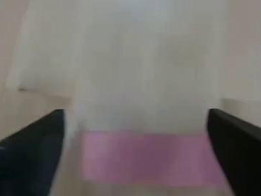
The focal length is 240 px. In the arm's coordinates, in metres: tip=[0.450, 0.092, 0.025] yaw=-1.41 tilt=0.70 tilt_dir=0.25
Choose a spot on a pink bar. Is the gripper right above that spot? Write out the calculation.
Pink bar: pixel (151, 159)
Where the gripper would land: (141, 130)
Error right in the picture: about 0.005 m
Error up in the picture: about -0.016 m
Picture right, in the arm's axes = (cos(yaw), sin(yaw)) = (cos(-1.41), sin(-1.41)) = (0.160, -0.987)
Picture up, in the arm's axes = (-sin(yaw), cos(yaw)) = (0.987, 0.160)
Move = error right * picture right + error up * picture up = 0.005 * (0.160, -0.987) + (-0.016) * (0.987, 0.160) = (-0.015, -0.007) m
Target = tip + move = (0.450, 0.092) + (-0.015, -0.007) = (0.435, 0.085) m
Distance to move = sqrt((-0.015)^2 + (-0.007)^2) = 0.017 m
Lined up (within 0.02 m)? 0.017 < 0.02, so yes
